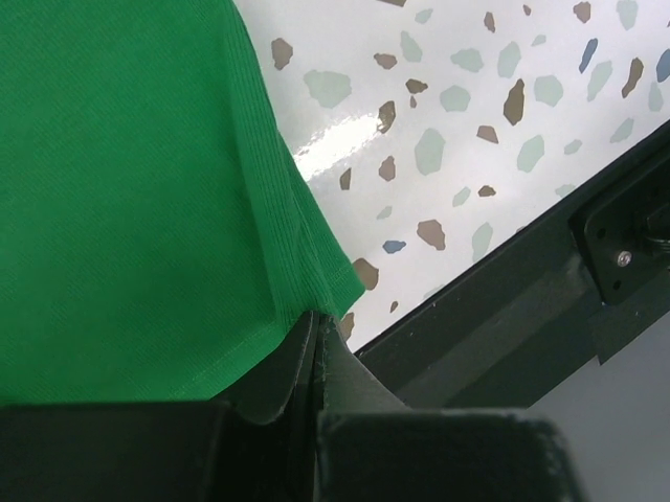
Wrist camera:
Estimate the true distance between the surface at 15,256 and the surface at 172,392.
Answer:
8.4 cm
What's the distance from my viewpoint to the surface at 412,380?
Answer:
22.8 cm
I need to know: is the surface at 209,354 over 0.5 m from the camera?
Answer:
no
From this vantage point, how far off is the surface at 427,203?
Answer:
19.9 cm
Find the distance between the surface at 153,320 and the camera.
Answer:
17.3 cm
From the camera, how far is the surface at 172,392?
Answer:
18.5 cm
